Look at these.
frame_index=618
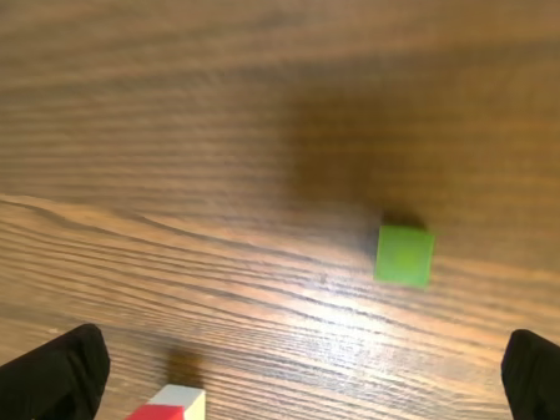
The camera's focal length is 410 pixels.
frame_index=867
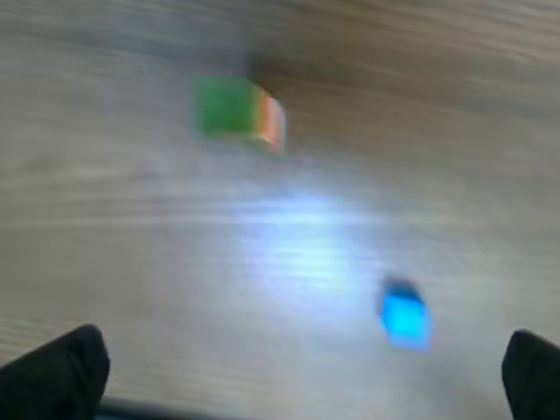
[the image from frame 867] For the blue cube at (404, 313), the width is 3.9 cm.
